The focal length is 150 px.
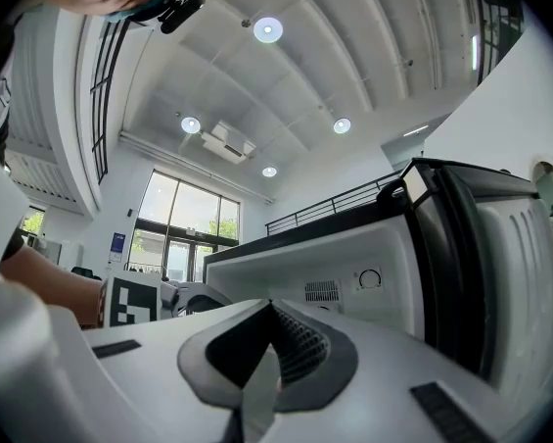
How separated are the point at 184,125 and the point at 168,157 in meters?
1.01

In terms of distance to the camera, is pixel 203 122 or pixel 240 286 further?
pixel 203 122

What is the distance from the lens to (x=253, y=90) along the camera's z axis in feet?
10.36

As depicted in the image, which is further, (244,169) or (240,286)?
(244,169)

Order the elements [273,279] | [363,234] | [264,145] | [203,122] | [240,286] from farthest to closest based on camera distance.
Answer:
[264,145], [203,122], [273,279], [240,286], [363,234]

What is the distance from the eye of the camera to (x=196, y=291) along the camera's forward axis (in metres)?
0.18

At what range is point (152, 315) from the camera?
121 mm

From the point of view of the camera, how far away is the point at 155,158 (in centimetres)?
332.5

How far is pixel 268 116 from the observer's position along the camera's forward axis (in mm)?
3801

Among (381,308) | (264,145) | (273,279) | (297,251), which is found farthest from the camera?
(264,145)

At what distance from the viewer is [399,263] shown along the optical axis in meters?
0.11

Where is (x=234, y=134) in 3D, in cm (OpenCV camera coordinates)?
(-116.0, -243.5, 374.3)

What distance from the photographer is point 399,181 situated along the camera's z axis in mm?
92

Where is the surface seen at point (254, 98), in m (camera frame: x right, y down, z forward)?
(-0.542, -3.234, 3.251)

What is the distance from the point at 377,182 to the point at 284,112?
3.29 metres

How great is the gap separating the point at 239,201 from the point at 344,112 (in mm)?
4603

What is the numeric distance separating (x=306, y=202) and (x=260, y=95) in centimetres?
344.9

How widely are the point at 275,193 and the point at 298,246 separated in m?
5.72

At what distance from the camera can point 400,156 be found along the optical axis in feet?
11.06

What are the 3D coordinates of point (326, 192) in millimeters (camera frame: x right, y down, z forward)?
(1560, -910, 4483)

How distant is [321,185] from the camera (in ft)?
15.18

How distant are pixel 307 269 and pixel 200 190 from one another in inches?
191.06

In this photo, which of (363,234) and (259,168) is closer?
(363,234)
